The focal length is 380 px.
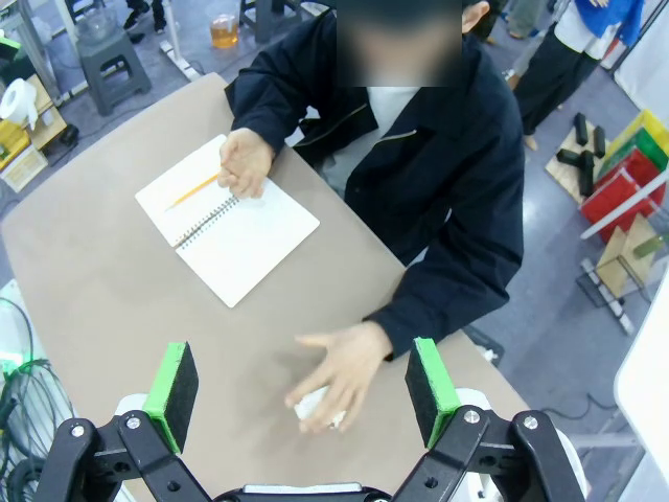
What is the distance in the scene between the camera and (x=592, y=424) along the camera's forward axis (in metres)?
1.425

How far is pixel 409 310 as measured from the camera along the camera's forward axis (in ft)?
1.735

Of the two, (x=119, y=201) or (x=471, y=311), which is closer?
(x=471, y=311)

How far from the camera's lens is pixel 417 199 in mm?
644

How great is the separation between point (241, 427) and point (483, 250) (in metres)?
0.454

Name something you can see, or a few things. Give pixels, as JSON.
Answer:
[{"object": "paper", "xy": [312, 406]}]

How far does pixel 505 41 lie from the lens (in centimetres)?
231.7

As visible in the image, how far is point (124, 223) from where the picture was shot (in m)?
0.613

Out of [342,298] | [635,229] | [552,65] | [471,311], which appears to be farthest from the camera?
[635,229]

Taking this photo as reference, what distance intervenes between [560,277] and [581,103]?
154.1cm

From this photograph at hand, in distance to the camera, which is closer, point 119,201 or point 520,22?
point 119,201

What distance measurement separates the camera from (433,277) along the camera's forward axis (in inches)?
22.18

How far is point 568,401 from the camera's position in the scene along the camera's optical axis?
4.788 feet

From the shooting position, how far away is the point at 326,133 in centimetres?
74.6

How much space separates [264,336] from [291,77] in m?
0.475

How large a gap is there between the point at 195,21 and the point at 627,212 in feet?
9.127

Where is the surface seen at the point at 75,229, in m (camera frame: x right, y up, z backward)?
(-0.489, 0.059, -0.599)

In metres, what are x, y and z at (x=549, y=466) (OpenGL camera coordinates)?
(0.050, -0.048, -0.070)
